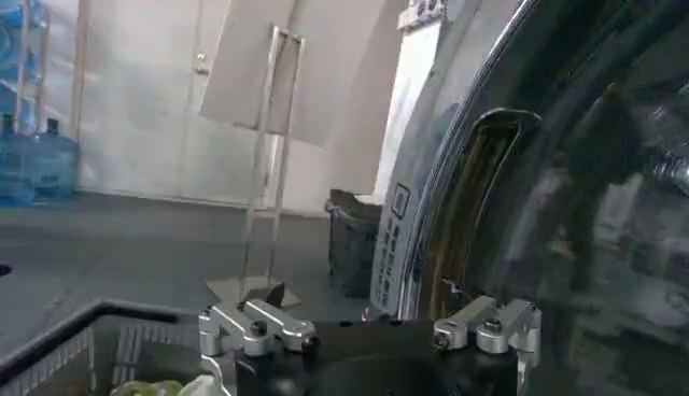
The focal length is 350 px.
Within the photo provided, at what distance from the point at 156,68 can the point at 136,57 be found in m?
0.114

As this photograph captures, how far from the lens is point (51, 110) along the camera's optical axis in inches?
73.39

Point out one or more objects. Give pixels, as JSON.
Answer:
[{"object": "door", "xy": [561, 193]}]

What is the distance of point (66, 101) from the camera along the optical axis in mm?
1892

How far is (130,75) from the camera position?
79.21 inches

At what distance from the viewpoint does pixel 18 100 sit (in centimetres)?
172.5

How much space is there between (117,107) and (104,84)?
13.3cm

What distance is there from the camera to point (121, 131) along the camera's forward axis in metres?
2.053

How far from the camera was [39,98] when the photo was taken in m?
1.825

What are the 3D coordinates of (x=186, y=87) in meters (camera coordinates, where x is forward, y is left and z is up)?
(2.127, 0.977, 0.704)

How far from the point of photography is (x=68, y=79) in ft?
6.162

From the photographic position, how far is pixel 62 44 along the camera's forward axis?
1837 mm

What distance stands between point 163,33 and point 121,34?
0.216 m

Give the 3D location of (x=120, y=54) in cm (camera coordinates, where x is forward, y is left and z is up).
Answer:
(197.0, 128.9, 84.5)

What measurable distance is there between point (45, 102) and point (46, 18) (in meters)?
0.421
